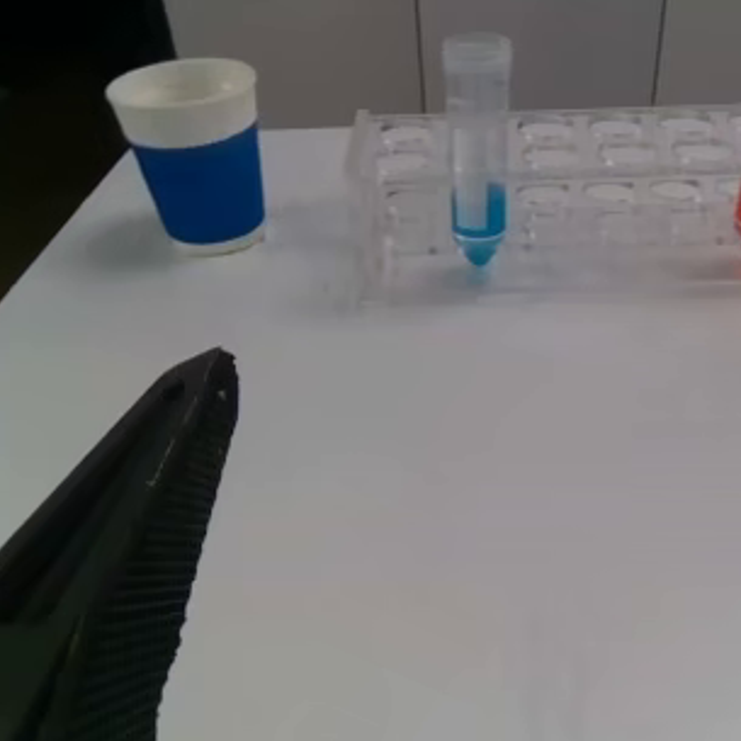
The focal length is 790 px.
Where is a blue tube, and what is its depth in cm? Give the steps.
Location: (477, 156)
Endpoints: (477, 35), (477, 266)
Apparent size = 266 - 35 = 231 px
Actual size ≈ 10.8 cm
Depth = focal length * actual size / apparent size = 790 * 10.8 / 231 = 36.9 cm
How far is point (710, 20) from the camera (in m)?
1.221
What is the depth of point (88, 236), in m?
0.483
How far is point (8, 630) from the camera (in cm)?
7.1
